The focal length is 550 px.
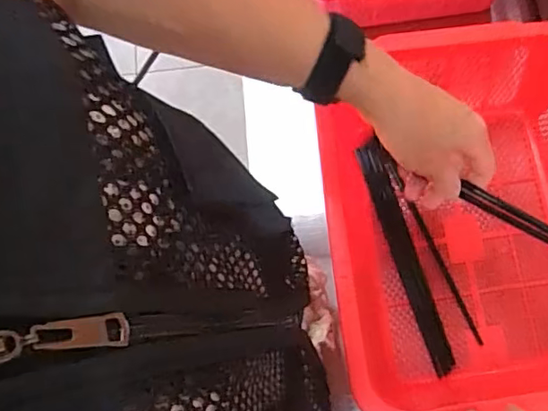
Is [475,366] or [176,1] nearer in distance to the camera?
[176,1]

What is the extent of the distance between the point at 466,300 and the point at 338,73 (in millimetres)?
261

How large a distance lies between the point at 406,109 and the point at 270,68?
100mm

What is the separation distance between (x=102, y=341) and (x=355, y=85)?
0.265m

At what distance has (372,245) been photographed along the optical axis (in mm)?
532

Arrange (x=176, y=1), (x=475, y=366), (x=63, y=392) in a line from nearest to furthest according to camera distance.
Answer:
1. (x=63, y=392)
2. (x=176, y=1)
3. (x=475, y=366)

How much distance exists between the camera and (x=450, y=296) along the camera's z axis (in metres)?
0.505

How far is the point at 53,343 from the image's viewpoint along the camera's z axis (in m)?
0.153

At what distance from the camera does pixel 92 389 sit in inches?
6.16

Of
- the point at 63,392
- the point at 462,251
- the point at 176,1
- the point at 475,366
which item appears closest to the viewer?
the point at 63,392

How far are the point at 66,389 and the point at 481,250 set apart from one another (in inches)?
17.53

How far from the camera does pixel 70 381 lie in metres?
0.154

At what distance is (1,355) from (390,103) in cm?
30.7

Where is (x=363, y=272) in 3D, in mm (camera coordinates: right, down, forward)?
(89, 66, 524)

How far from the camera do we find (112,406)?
15.9 centimetres

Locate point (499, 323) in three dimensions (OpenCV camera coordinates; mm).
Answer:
(213, 111, 485)

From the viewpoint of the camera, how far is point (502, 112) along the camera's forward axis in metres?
0.534

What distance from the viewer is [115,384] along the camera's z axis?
0.524 ft

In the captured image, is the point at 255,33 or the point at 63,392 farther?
the point at 255,33

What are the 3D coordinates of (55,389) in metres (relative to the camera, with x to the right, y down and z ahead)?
(-0.056, 0.048, 0.152)

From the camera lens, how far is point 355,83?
1.219 ft

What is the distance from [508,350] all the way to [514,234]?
0.117 metres

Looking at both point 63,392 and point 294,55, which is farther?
point 294,55
